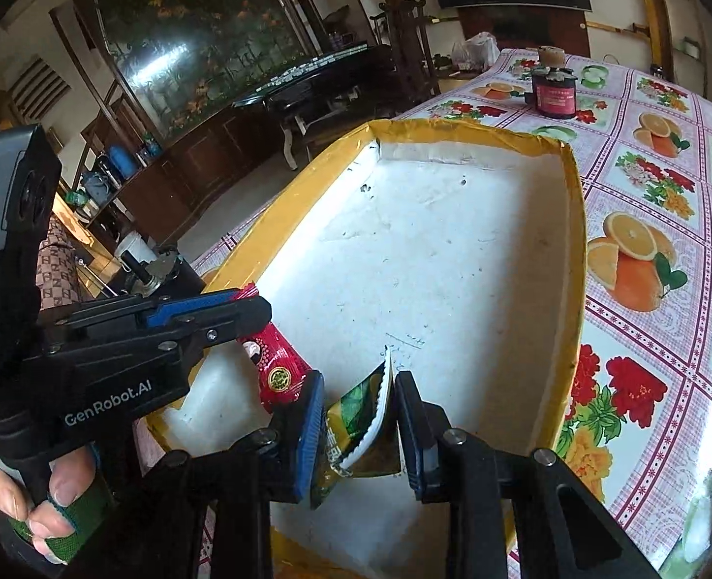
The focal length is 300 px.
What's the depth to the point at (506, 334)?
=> Approximately 13.7 centimeters
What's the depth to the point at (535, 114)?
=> Approximately 27.6 centimeters
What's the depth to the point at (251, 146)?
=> Approximately 247.4 centimeters
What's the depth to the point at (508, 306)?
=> Approximately 14.6 centimeters
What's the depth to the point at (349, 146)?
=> Approximately 24.4 centimeters
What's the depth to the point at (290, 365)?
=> Approximately 12.7 centimeters
